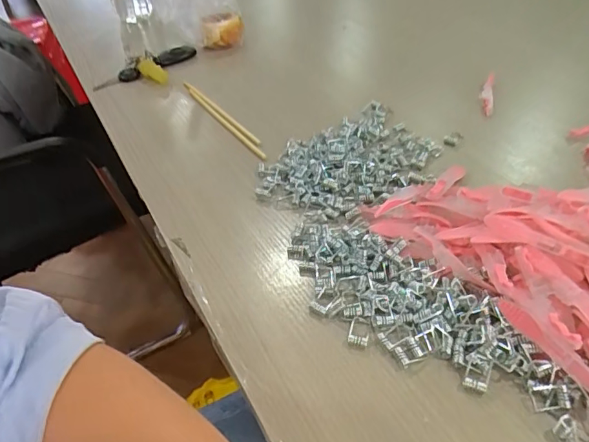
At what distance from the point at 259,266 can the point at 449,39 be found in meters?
1.18

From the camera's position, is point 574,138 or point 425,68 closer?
point 574,138

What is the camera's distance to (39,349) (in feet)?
0.83

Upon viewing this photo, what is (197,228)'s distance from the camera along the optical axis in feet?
1.45

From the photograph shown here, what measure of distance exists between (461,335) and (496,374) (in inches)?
1.24

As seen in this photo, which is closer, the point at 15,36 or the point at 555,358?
the point at 555,358

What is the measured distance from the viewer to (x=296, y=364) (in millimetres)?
334

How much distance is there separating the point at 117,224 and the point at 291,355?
0.71 meters

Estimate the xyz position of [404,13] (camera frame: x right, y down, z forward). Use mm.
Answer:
(271, -510, 1205)

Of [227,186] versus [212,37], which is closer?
[227,186]

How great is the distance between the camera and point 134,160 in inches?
22.03

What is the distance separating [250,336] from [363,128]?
0.838 ft

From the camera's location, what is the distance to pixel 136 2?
2.609 feet

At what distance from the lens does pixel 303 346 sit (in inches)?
13.54

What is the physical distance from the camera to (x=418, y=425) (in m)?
0.29

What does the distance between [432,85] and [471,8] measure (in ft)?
0.80

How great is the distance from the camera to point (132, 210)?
94.4 centimetres

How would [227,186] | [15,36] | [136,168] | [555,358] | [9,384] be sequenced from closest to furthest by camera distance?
[9,384], [555,358], [227,186], [136,168], [15,36]

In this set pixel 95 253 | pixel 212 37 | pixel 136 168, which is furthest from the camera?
pixel 95 253

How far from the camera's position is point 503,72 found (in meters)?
1.52

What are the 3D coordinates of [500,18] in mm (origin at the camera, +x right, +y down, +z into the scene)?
(575, -566, 1371)

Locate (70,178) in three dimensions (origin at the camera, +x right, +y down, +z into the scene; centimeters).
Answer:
(-39.9, -7.5, 87.4)

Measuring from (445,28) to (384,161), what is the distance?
1004 mm
